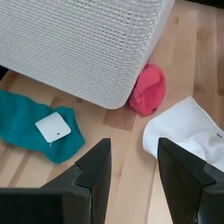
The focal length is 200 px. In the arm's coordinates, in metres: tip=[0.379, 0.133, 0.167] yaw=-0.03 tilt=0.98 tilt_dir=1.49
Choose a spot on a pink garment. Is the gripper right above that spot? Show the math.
Pink garment: at (148, 90)
Where the gripper would land: (113, 207)
Gap right in the image: about 0.053 m
Gap up in the image: about 0.162 m
Image right, in the arm's axes = (cos(yaw), sin(yaw)) = (cos(-0.03), sin(-0.03)) = (1.000, -0.030)
Image up, in the arm's axes = (-sin(yaw), cos(yaw)) = (0.030, 1.000)
Move = gap right * image right + gap up * image up = 0.053 * (1.000, -0.030) + 0.162 * (0.030, 1.000) = (0.058, 0.160) m
Goal = tip + move = (0.379, 0.133) + (0.058, 0.160) = (0.437, 0.293) m
Length of the move = sqrt(0.058^2 + 0.160^2) = 0.170 m
Lined up (within 0.02 m)? 0.170 >= 0.02, so no
